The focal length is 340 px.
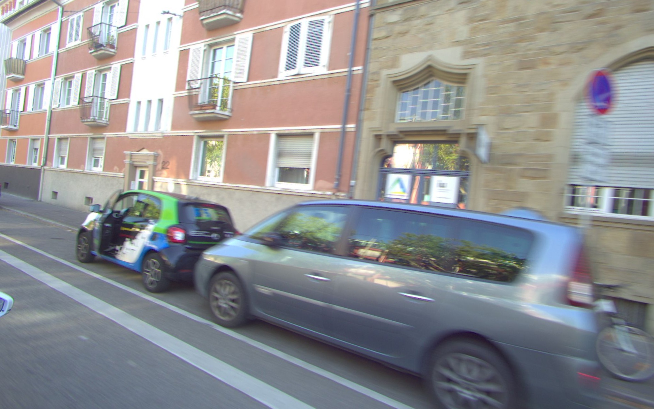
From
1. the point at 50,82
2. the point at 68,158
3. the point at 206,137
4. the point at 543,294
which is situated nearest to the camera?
the point at 543,294

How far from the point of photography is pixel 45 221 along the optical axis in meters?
11.8

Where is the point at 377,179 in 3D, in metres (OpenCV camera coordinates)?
(1.24, -0.82, 8.49)

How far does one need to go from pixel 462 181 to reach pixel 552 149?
5.82 ft

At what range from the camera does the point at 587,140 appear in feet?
13.5

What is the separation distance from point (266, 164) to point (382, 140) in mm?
3606

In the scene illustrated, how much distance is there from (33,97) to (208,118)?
16.6 m

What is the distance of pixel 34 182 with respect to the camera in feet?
62.9

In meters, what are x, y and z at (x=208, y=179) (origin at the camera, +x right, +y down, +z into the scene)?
(-4.16, -1.15, 11.69)

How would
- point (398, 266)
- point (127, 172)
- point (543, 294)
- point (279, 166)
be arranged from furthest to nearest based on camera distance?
1. point (127, 172)
2. point (279, 166)
3. point (398, 266)
4. point (543, 294)

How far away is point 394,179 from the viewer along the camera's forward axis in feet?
27.3

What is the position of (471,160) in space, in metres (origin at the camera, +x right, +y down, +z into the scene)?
(3.10, -1.11, 7.29)

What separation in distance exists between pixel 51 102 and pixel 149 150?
1022cm

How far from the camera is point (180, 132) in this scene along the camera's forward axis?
12.2 m

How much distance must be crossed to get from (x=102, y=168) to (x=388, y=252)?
648 inches

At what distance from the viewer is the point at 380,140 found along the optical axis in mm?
8430

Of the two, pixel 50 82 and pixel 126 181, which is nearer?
pixel 126 181

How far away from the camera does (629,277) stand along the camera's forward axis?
5.65 m

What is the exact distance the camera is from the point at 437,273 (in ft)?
9.44

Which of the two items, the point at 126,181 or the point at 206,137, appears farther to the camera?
the point at 126,181

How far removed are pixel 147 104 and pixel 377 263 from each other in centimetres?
1399

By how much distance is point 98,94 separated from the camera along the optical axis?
16.1m

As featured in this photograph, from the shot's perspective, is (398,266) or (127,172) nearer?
(398,266)
